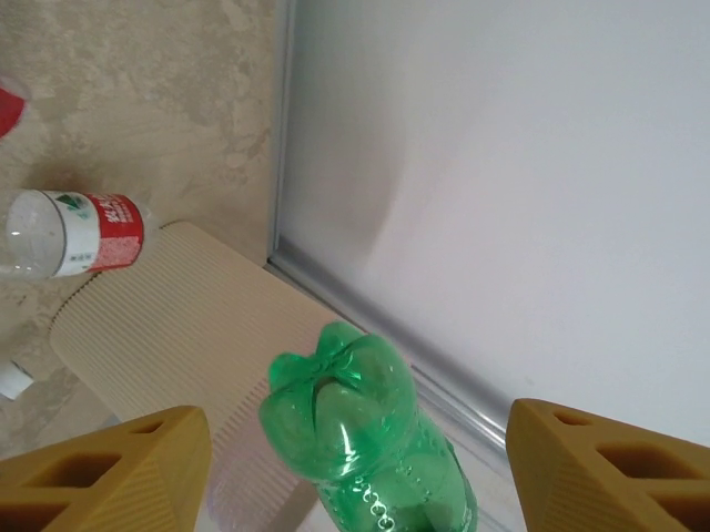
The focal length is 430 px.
1. Someone told to hand over the left one of the white-capped bottle seen at column 58, row 233 and the lime-labelled bottle seen at column 344, row 421, as seen in this photo, gives the white-capped bottle seen at column 58, row 233. Was that wrong?
No
2. Would the red label seen at column 122, row 229 need a longer hook than the lime-labelled bottle seen at column 344, row 421 to pull it in to the camera?
Yes
3. Scanning the image column by column from right to left, which do you reach first, the white-capped bottle seen at column 58, row 233 or the lime-labelled bottle seen at column 344, row 421?
The lime-labelled bottle
4. In a depth map from this camera where larger values mean farther, would the lime-labelled bottle seen at column 344, row 421 have a larger value than the white-capped bottle seen at column 58, row 233?
No
